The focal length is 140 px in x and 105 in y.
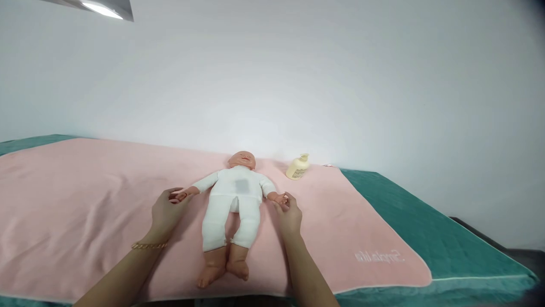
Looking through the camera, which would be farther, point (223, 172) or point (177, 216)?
point (223, 172)

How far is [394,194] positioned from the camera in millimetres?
743

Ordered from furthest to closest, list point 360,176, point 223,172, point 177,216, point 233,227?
point 360,176 > point 223,172 > point 233,227 > point 177,216

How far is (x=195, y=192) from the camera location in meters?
0.387

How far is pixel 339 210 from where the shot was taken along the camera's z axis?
1.676 ft

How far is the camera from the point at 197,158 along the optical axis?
622 mm

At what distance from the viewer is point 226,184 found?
1.381 feet

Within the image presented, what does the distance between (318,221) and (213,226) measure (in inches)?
12.52

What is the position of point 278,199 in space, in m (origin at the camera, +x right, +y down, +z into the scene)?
(0.017, 0.188, 0.426)

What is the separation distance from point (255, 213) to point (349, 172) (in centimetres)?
69.8

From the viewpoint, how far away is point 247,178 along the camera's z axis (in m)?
0.466

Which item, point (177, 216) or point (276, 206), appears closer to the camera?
point (177, 216)

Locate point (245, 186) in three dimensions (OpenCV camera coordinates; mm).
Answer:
(-88, 139, 429)

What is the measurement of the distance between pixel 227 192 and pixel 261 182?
142 millimetres

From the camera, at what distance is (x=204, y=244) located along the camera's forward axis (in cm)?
28.4

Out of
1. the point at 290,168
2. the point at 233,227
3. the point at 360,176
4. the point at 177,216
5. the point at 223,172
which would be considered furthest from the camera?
the point at 360,176

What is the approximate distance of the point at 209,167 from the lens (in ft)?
1.885

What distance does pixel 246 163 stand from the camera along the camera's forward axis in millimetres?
521

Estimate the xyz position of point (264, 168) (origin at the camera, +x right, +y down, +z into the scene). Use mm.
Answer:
(-38, 93, 640)

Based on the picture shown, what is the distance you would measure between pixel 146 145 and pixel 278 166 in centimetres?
78.9

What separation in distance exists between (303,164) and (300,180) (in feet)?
0.400

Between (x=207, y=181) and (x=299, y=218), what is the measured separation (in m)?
0.311
